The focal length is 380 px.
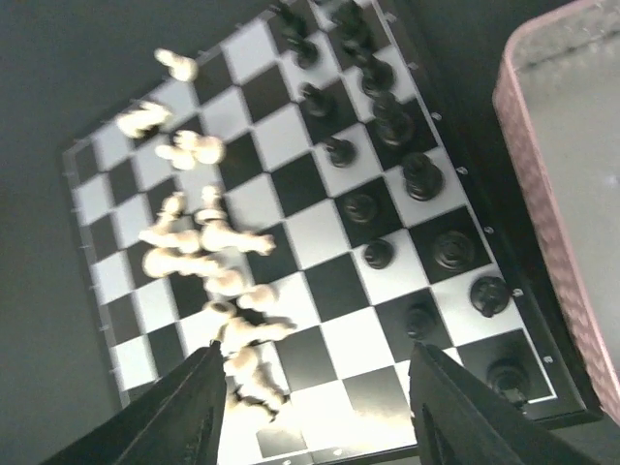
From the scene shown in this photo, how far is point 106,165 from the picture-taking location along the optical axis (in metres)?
0.284

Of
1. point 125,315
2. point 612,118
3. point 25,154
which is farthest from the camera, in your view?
point 25,154

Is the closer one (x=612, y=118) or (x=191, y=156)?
(x=612, y=118)

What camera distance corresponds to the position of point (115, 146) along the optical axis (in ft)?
0.923

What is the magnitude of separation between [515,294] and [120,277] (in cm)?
25.1

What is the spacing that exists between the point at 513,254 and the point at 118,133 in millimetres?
273

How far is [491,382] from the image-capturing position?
17.3cm

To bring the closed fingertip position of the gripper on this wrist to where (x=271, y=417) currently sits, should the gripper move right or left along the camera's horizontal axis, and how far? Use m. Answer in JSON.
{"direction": "left", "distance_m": 0.023}

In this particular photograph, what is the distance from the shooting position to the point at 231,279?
8.99 inches

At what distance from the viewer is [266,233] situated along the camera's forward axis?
0.227 metres

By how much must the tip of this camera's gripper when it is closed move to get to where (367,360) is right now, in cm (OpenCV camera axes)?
(3.0, 3.4, 10.5)

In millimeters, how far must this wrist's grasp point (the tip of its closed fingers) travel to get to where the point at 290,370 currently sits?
130

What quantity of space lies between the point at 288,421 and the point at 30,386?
0.258 meters

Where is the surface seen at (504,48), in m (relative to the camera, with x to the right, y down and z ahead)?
(0.104, -0.097, 0.198)

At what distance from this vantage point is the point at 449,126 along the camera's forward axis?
0.625 feet

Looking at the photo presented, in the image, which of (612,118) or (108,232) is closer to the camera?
(612,118)

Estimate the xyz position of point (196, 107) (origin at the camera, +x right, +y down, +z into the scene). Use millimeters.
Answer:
(-74, -85, 254)

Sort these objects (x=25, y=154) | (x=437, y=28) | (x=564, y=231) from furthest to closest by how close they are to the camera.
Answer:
(x=25, y=154), (x=437, y=28), (x=564, y=231)

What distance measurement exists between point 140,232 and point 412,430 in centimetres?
21.1

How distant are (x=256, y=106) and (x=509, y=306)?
0.589 feet

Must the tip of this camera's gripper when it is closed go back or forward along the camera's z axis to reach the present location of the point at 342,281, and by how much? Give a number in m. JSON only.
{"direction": "forward", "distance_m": 0.112}

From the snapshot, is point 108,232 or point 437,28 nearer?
point 437,28

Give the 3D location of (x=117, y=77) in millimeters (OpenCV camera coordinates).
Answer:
(-154, -127, 307)

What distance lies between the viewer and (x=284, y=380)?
0.218 meters

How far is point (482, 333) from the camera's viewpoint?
18.0 cm

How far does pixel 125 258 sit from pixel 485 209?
0.774 feet

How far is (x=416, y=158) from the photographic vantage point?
0.515 feet
